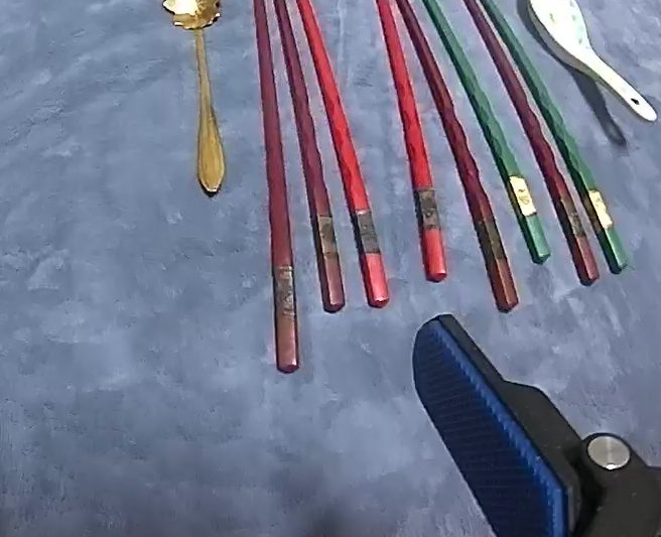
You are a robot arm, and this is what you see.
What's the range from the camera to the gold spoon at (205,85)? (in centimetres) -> 27.2 cm
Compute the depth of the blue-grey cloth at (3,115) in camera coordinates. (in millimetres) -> 247 mm
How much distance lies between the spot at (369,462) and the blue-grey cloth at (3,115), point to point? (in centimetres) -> 21.7 cm
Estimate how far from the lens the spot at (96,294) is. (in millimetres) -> 226 mm
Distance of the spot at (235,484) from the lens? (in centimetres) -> 21.1 cm
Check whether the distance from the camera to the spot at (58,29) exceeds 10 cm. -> Yes
